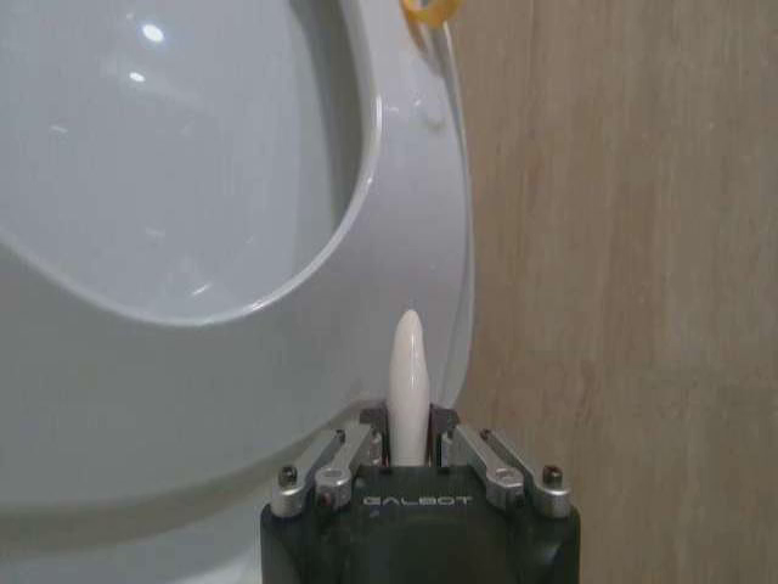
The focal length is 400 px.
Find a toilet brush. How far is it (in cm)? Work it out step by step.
Position in the image: (407, 380)
Edges: (388, 388), (429, 388)
Apparent size = 429 - 388 = 41 px
Real size ~ 1.9 cm
Depth = focal length * real size / apparent size = 400 * 1.9 / 41 = 18.5 cm
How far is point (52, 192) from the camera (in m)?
0.188
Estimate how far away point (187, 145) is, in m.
0.236
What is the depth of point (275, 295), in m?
0.185
